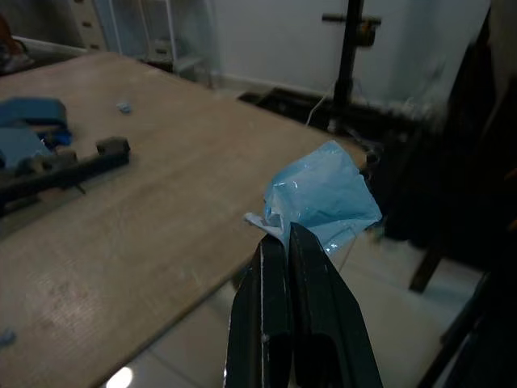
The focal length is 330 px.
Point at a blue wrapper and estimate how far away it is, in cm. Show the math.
Pixel: (323, 198)
Opposite edges: (284, 168), (341, 247)
Size in the image = sqrt((341 - 284)**2 + (247 - 168)**2) = 97 px
Real size ~ 3.8 cm
Distance = focal length * real size / size in the image = 330 * 3.8 / 97 = 12.9 cm
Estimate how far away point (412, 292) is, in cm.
102.0
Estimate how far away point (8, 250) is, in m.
0.263
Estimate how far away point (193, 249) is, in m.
0.255
